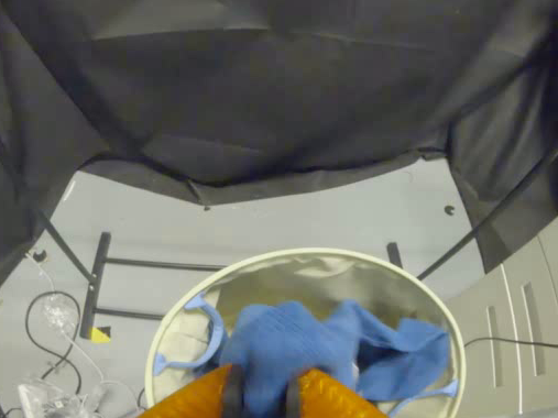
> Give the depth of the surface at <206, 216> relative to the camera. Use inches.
Close to 35.8 inches.
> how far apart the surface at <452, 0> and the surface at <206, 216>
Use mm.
Looks like 936 millimeters.
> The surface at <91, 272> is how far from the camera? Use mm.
Around 747 millimeters.
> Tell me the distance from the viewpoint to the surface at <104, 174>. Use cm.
Depth: 89.8 centimeters.
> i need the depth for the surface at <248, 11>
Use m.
That's 0.655 meters.
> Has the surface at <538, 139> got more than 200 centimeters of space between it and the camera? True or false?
False
